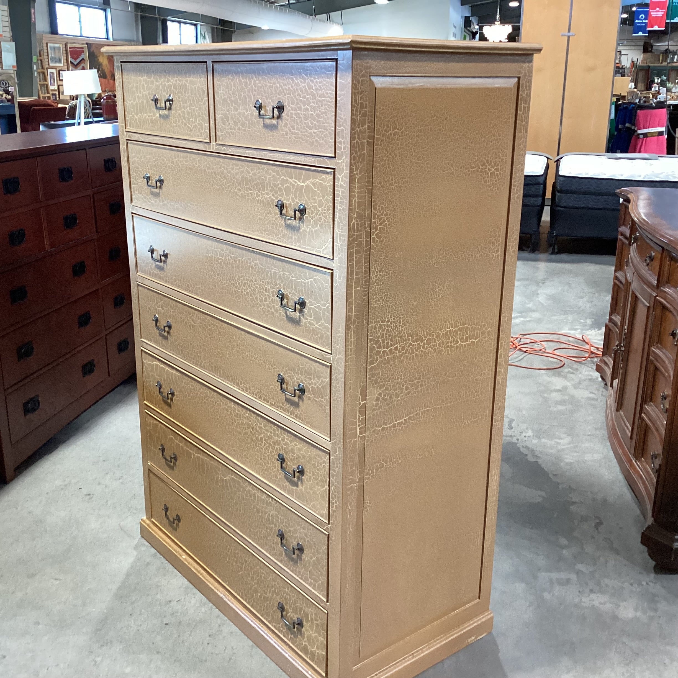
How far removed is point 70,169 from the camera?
300 centimetres

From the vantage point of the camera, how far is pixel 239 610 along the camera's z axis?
2006mm

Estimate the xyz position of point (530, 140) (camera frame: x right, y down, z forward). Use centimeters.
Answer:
(234, -242, 841)

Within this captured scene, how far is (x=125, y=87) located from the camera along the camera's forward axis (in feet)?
6.40

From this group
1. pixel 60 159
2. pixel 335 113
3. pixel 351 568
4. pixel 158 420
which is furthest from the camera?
pixel 60 159

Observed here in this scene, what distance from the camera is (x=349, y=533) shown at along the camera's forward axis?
5.19 ft

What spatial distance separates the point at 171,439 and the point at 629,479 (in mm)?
1772

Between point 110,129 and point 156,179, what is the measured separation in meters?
2.08

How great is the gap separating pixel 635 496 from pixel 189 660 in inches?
70.4

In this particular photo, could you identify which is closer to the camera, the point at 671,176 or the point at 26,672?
the point at 26,672

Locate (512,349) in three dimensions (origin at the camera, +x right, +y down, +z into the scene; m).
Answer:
(1.07, 0.07, 4.27)

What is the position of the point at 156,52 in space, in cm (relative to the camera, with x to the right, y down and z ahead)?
(-46, -73, 175)

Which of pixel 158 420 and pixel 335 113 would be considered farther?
pixel 158 420

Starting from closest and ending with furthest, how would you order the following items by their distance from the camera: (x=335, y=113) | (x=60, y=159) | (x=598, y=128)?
(x=335, y=113) < (x=60, y=159) < (x=598, y=128)

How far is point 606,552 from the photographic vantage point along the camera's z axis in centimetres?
236

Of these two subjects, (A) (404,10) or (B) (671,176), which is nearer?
(B) (671,176)

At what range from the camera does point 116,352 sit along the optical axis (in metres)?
3.57

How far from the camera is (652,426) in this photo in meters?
2.45

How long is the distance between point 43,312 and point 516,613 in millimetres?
2177

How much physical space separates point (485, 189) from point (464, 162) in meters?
0.09

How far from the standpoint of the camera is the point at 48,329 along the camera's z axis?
2.95 meters

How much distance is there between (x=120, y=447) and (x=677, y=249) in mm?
2356

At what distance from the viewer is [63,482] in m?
2.77
